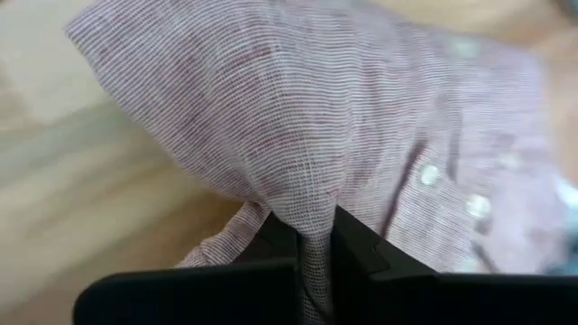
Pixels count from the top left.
**Question:** Need to know if the wooden table seen at (x=81, y=181) is further from the camera than the point at (x=466, y=13). Write 1 for yes and 0 for no.
**Answer:** 0

**Question:** From the viewpoint of this shot, is the point at (x=97, y=145) under 5 cm away? Write 1 for yes and 0 for no.
**Answer:** 0

**Question:** How far does the point at (x=32, y=177) lie from the point of view of this shot?
**Answer:** 12 cm

**Question:** Tell me the distance from the camera to the point at (x=159, y=200).
**Answer:** 14 cm

**Question:** Between the point at (x=149, y=189) and the point at (x=68, y=53), which is at greater depth?
**Answer:** The point at (x=149, y=189)

**Question:** Tell me how far it is between the point at (x=149, y=189) and the point at (x=97, y=145).
**Answer:** 3 cm

**Question:** Estimate how far from the lens the point at (x=43, y=132) is.
**Answer:** 12 cm

**Question:** how far is it the point at (x=32, y=177) to the point at (x=43, y=132)
**Answer:** 2 cm

